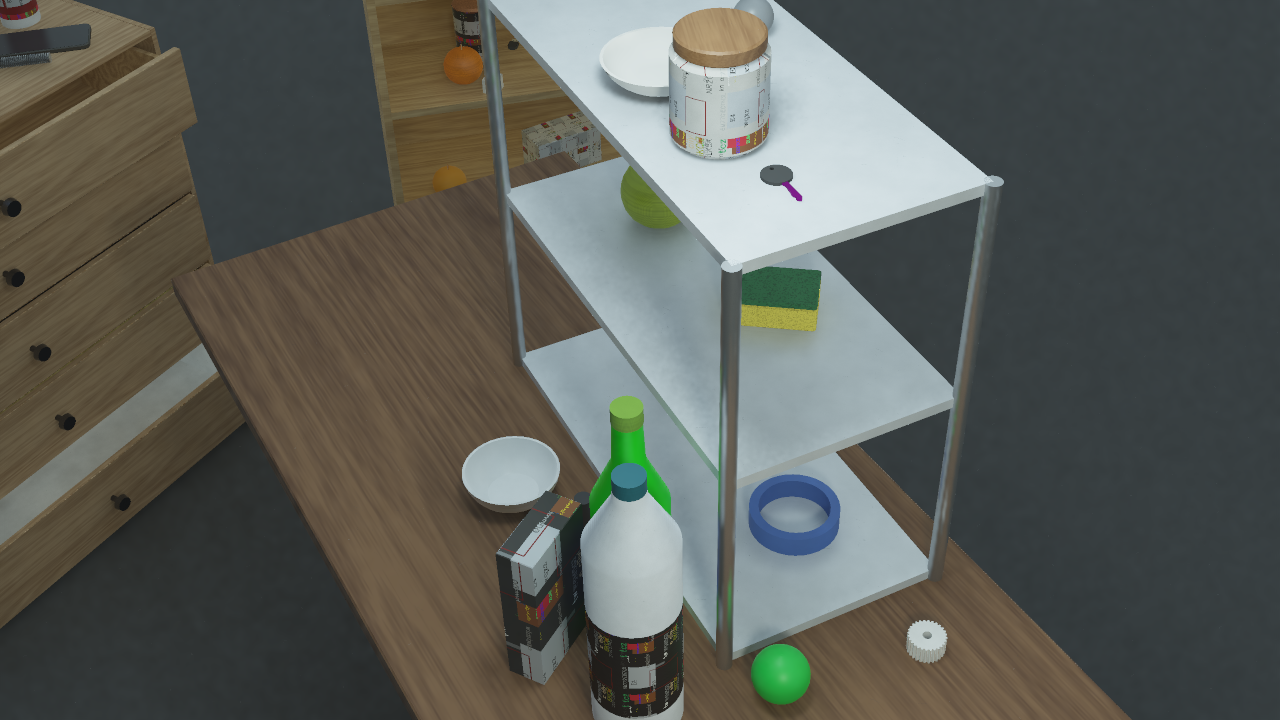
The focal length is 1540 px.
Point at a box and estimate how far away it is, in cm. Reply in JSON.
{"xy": [542, 586], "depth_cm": 142.3}
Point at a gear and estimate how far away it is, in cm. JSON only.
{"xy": [926, 641], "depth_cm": 150.5}
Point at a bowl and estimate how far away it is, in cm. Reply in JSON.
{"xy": [510, 473], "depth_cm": 171.8}
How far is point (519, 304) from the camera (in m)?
1.80
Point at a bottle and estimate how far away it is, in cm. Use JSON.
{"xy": [633, 603], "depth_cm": 131.4}
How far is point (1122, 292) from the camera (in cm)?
297.0
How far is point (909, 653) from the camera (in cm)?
151.6
